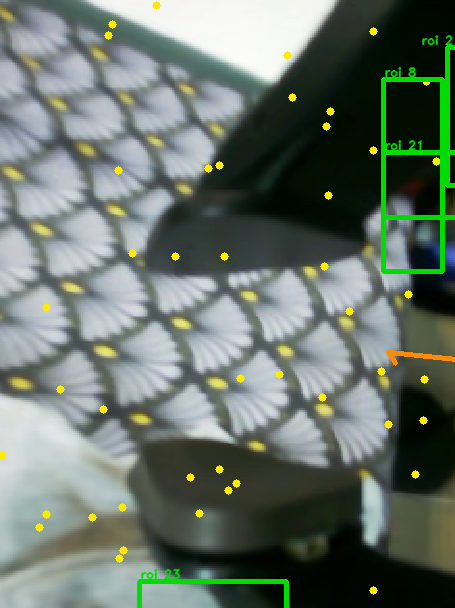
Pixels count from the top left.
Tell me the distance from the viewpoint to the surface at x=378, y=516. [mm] 158
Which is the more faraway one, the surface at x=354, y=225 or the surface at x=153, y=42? surface at x=153, y=42
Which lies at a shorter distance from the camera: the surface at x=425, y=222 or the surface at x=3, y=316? surface at x=3, y=316
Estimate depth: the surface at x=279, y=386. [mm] 190
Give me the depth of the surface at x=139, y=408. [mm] 173
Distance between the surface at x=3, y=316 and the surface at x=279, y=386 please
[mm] 98
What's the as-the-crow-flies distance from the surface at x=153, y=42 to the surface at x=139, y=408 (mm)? 174
